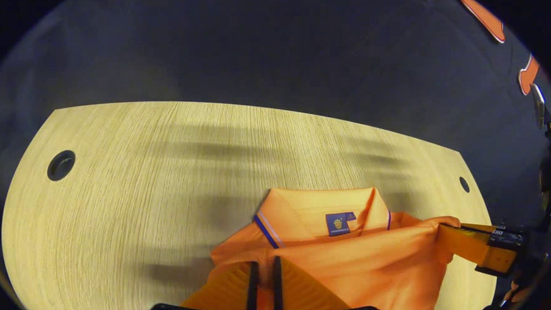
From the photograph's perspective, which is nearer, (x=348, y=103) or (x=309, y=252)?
(x=309, y=252)

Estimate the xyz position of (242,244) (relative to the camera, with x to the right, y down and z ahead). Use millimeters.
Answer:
(-32, 98, 176)

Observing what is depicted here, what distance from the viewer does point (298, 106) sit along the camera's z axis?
32.9 centimetres

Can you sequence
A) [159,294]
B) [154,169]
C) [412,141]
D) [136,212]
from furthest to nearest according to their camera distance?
[412,141] > [154,169] > [136,212] > [159,294]

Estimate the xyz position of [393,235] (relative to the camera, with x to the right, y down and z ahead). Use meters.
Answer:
(0.132, 0.096, 0.179)

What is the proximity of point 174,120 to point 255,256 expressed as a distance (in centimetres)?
25.1

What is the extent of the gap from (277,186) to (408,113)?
0.33 m

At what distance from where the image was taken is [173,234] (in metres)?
0.17

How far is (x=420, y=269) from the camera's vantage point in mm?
164

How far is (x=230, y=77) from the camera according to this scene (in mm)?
269

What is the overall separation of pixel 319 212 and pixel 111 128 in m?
0.35

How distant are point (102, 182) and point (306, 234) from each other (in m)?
0.26

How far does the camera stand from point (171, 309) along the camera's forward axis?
0.170 feet

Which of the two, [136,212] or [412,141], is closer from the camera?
[136,212]

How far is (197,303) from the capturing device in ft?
0.22

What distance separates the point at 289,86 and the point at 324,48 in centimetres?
8.8

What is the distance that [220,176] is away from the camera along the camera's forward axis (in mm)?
223

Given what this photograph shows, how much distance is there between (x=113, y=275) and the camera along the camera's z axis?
0.11 meters

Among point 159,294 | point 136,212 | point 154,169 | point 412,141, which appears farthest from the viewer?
point 412,141

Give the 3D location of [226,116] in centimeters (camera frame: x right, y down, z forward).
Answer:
(-7.6, -6.8, 30.1)

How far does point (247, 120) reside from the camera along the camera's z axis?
0.30m

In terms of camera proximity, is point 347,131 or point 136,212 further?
point 347,131

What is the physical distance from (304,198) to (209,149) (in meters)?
0.14
